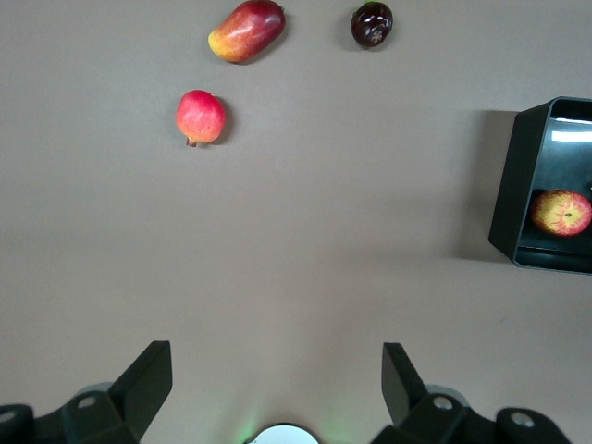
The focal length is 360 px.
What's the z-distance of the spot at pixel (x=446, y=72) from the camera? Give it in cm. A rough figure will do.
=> The camera is 57 centimetres from the spot at pixel (x=446, y=72).
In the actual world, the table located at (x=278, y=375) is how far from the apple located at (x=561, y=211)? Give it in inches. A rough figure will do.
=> Roughly 22 inches in a straight line.
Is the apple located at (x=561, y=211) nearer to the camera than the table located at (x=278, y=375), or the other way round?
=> The apple is nearer the lens.
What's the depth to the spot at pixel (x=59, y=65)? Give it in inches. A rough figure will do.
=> 24 inches from the camera.
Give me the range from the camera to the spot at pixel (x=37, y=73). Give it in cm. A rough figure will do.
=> The depth is 60 centimetres.
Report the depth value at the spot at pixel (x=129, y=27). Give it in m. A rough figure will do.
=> The depth is 0.58 metres.
